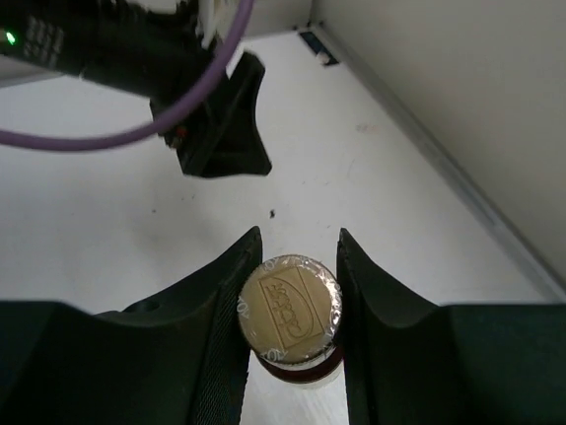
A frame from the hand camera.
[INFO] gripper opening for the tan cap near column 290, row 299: 0.026 metres.
